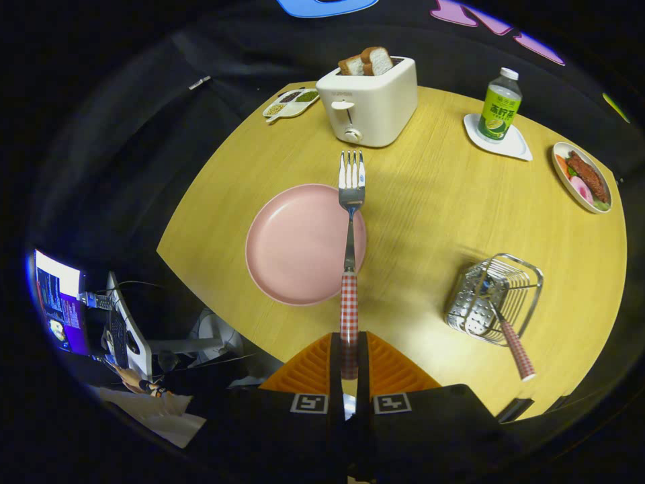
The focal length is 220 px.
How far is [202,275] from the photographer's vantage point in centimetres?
41.5

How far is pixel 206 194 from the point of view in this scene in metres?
0.504

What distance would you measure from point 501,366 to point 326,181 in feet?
1.502

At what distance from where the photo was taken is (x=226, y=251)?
16.17 inches

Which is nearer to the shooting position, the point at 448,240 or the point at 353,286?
the point at 353,286

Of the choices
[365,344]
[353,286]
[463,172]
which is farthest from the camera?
[463,172]

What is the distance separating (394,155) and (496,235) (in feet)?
0.779

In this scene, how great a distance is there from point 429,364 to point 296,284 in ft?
0.778

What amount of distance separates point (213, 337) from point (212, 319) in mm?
148

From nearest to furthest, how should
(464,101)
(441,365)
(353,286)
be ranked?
1. (353,286)
2. (441,365)
3. (464,101)

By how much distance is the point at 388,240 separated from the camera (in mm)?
311

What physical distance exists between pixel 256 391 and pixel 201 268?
425 millimetres

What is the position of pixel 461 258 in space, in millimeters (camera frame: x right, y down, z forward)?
(193, 25, 264)

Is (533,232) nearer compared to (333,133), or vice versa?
(533,232)

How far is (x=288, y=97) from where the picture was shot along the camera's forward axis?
553 mm

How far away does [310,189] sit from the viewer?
1.209 ft

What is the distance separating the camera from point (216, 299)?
1.254ft

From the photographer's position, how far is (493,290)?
0.220 meters

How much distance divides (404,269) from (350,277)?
0.164m

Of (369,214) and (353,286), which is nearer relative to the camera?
(353,286)

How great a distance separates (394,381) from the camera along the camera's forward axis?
0.076 meters

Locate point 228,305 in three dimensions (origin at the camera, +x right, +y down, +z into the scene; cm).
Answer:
(-17.9, 13.1, 36.8)

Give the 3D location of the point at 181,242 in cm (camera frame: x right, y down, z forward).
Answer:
(-36.4, -0.4, 48.0)
